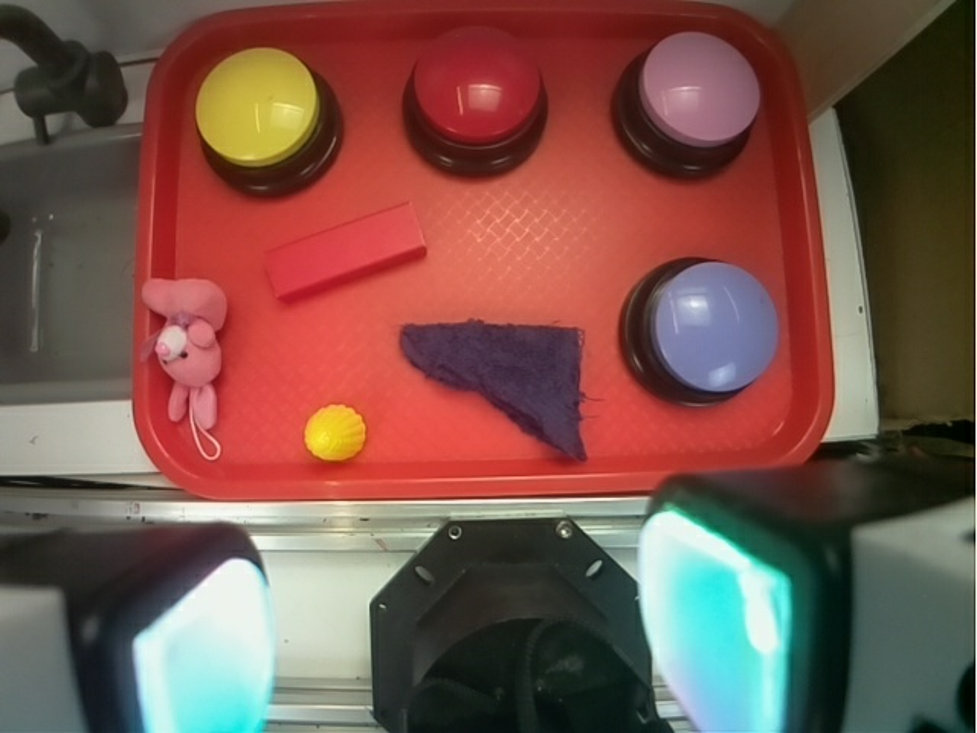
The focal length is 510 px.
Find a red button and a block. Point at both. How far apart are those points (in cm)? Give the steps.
Red button: pixel (475, 93), depth ≈ 28.2 cm
Block: pixel (344, 251), depth ≈ 28.5 cm
Offset in the image plane ≈ 11.7 cm
Depth offset = 28.5 − 28.2 = 0.3 cm
Total distance = √(offset in the image plane² + depth offset²) = √(11.7² + 0.3²) = 11.7 cm
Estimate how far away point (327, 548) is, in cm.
28.2
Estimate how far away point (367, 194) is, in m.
0.304
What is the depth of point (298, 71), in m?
0.277
